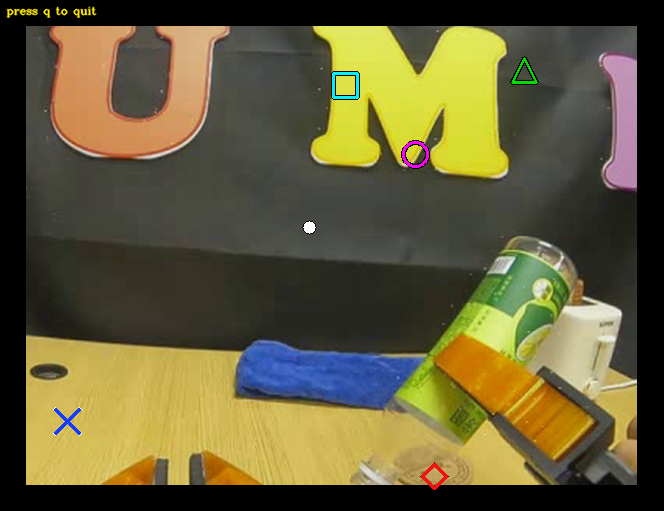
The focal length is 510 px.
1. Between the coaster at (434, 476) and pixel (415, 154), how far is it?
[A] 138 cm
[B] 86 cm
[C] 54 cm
C
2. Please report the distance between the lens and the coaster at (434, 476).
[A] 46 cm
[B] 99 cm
A
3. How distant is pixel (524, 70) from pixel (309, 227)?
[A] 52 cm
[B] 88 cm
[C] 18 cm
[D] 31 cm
A
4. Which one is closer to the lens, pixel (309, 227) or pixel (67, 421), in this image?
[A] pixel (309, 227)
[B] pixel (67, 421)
B
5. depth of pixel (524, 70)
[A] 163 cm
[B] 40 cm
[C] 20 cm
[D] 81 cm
D
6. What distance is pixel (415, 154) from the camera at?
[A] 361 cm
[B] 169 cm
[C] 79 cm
C
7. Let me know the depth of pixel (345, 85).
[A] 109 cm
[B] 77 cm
B
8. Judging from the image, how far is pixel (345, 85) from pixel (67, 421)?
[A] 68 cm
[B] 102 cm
A
